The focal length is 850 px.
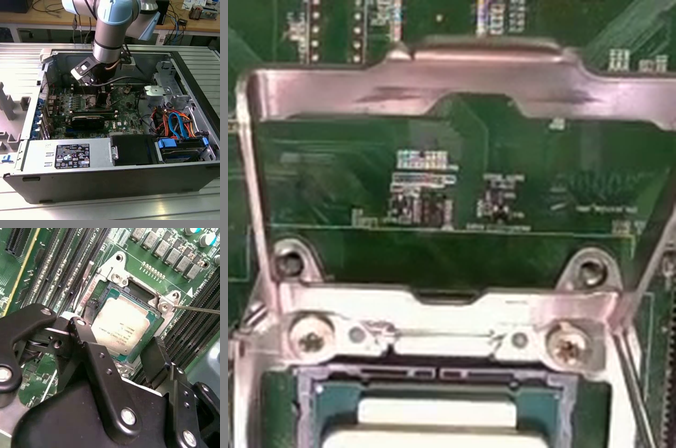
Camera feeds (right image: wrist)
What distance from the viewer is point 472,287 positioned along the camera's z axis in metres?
0.161

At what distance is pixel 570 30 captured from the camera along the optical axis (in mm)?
153

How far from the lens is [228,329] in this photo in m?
0.158

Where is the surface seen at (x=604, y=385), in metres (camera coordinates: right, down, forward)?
(0.028, 0.030, 0.166)

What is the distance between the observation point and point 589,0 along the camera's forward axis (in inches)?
5.99

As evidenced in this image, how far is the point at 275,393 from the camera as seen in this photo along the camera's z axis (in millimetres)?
161

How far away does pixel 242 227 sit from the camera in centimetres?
15.5

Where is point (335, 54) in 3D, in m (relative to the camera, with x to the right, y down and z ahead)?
(-0.021, -0.031, 0.150)

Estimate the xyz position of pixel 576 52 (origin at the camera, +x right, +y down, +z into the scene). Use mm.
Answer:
(23, -31, 155)

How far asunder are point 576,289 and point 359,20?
0.063m

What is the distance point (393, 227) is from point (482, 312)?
2.2cm

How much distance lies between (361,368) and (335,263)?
0.064 ft

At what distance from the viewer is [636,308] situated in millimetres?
165

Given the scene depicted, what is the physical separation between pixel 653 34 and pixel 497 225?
4.4cm

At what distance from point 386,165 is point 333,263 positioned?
0.069ft

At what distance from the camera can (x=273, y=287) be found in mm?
152

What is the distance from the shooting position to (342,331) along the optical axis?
154 millimetres
